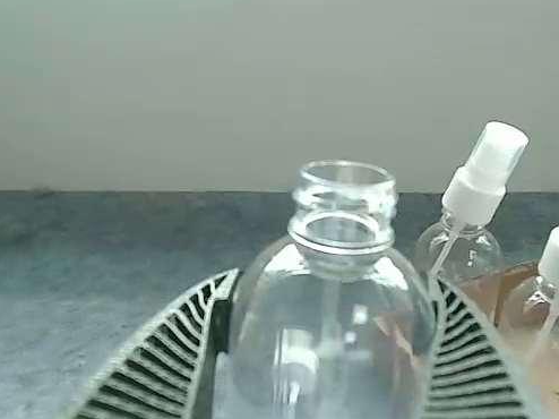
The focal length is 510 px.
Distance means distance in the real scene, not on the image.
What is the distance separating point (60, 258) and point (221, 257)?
0.414ft

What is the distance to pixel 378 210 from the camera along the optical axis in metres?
0.11

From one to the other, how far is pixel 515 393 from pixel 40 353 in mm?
305

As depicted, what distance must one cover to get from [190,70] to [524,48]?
0.937 feet

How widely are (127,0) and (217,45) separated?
0.08 m

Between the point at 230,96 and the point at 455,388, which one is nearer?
the point at 455,388

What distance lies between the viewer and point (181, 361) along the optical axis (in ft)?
0.33

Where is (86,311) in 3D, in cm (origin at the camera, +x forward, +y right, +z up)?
(35.3, -12.9, -6.9)

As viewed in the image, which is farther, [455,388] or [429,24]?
[429,24]

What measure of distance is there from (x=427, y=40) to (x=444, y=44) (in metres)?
0.01

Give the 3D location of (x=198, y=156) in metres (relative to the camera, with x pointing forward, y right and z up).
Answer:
(0.489, -0.077, 0.050)

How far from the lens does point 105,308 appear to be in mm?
355

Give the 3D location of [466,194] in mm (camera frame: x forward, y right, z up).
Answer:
(219, 81, 7)

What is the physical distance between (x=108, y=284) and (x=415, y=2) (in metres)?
0.32

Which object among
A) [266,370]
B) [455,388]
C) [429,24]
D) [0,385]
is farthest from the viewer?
[429,24]

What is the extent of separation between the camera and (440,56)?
42.4cm

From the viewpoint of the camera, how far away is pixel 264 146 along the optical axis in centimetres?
47.8

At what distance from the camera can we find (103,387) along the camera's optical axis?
3.56 inches

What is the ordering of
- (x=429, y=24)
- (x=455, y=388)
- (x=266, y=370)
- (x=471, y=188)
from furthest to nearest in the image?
(x=429, y=24)
(x=471, y=188)
(x=266, y=370)
(x=455, y=388)

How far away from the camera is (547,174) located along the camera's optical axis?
0.47 meters

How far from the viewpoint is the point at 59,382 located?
302 mm

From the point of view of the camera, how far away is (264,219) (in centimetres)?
45.2

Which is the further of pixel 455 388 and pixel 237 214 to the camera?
pixel 237 214
